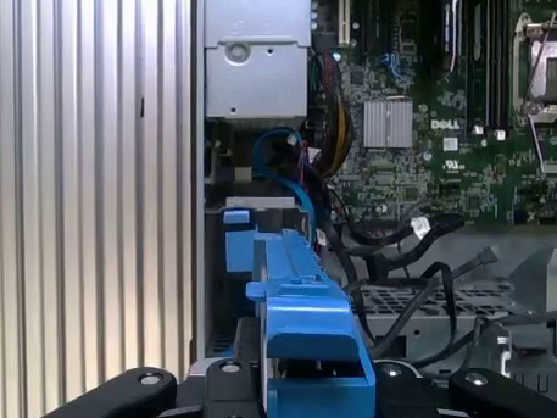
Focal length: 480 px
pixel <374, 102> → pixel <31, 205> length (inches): 13.4
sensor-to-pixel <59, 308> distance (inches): 18.4
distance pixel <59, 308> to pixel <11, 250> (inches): 2.9
